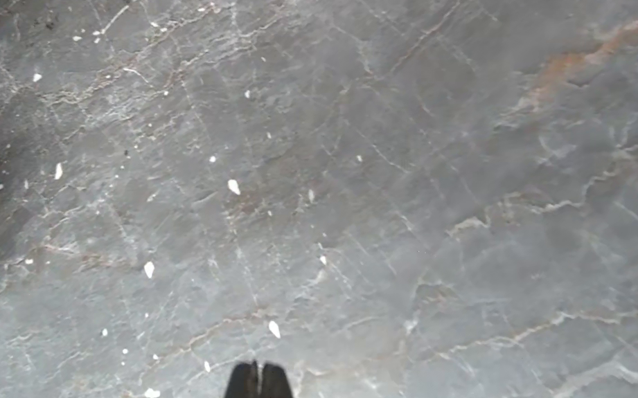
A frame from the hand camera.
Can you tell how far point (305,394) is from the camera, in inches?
7.8

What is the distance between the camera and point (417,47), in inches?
7.6

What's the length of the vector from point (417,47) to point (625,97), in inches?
3.1

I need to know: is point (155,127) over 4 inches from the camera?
Yes.

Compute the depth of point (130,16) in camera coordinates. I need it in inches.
7.9

